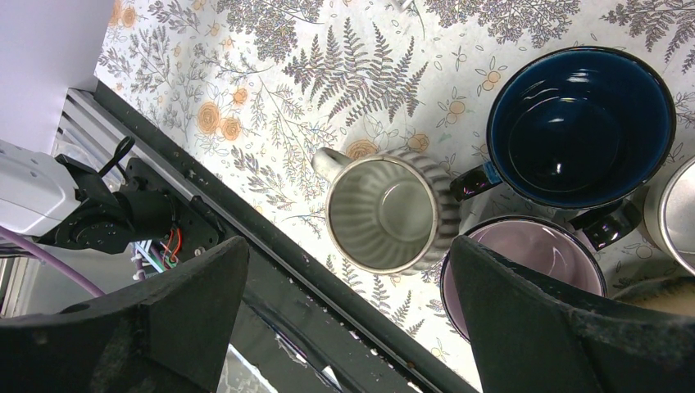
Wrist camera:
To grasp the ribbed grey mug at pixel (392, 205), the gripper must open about four inches.
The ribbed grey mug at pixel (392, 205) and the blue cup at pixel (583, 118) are six inches apart.
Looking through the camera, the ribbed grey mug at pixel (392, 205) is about thirteen inches away.
